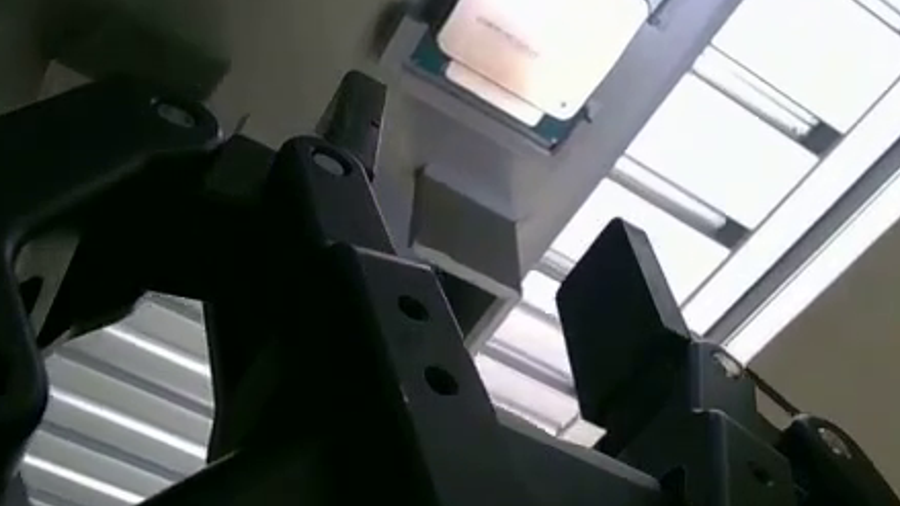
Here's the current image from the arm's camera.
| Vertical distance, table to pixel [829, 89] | 0 cm |
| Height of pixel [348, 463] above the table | 16 cm |
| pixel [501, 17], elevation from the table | 2 cm |
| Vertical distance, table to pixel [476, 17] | 2 cm |
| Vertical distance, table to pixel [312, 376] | 15 cm |
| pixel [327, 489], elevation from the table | 16 cm |
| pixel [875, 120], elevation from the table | 0 cm |
